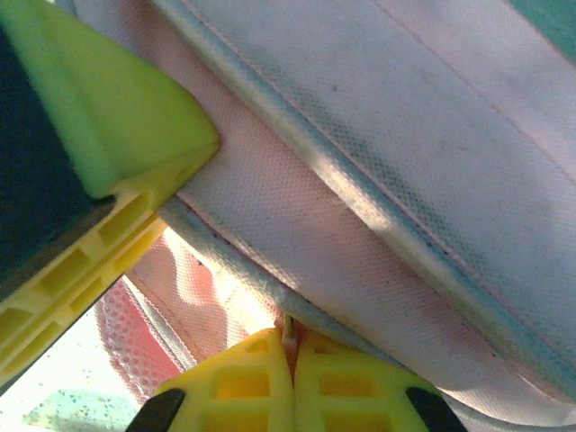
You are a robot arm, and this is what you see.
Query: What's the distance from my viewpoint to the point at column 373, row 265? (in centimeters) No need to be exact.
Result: 7 centimeters, roughly.
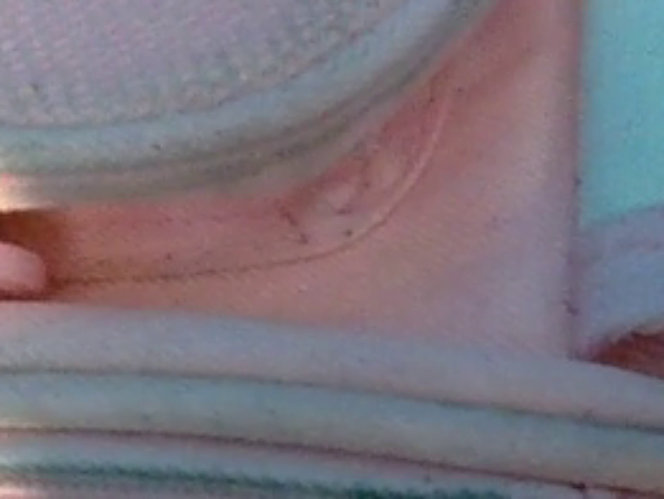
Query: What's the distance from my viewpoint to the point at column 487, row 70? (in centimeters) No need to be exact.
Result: 11 centimeters, roughly.
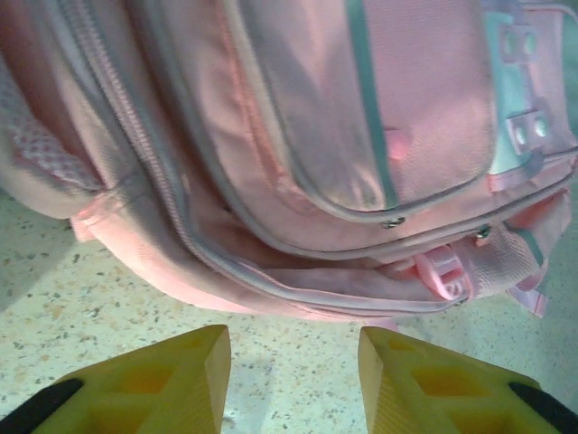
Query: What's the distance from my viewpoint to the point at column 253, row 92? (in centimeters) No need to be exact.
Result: 13 centimeters, roughly.
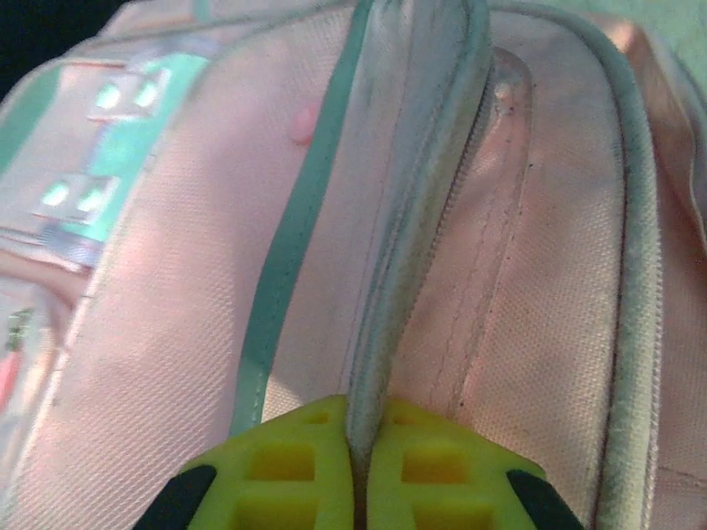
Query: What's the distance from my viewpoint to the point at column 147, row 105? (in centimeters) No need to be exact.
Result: 22 centimeters, roughly.
